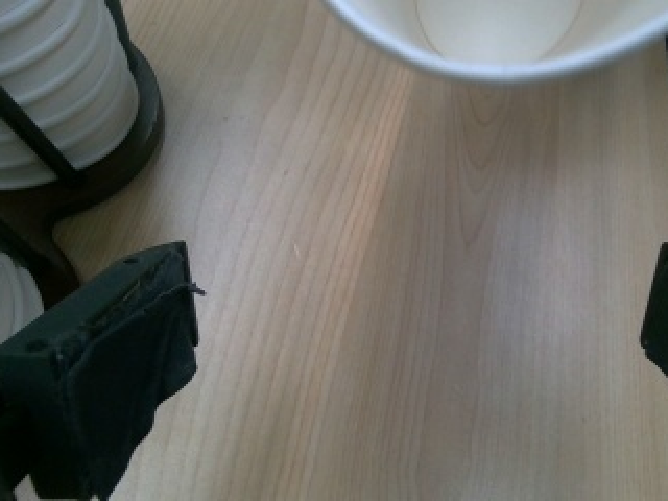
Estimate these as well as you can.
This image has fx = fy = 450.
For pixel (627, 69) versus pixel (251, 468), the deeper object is pixel (627, 69).
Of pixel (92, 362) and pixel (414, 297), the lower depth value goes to pixel (92, 362).
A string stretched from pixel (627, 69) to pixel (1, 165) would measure 0.344 metres.
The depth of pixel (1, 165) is 0.173 metres.
